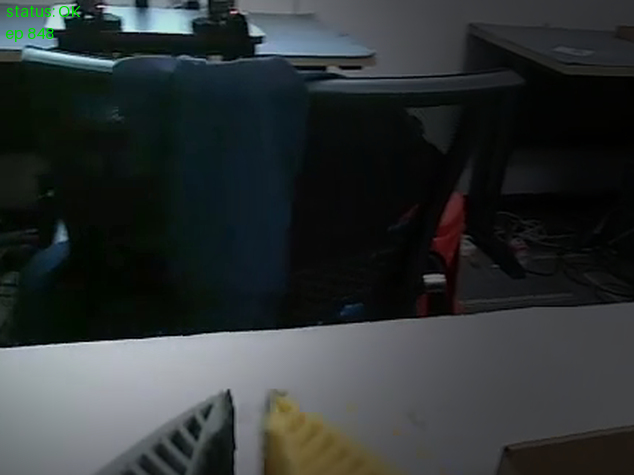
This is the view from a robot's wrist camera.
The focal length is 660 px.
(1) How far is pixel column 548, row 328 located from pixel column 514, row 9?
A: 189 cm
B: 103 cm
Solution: A
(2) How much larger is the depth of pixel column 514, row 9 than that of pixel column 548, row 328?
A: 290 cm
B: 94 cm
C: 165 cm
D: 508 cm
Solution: C
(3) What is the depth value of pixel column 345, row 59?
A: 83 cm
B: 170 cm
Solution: B
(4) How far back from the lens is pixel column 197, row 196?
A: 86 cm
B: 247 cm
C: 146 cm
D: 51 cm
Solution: D
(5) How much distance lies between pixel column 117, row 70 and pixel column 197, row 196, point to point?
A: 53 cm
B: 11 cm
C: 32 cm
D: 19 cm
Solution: B
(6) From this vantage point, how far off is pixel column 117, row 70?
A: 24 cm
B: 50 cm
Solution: B
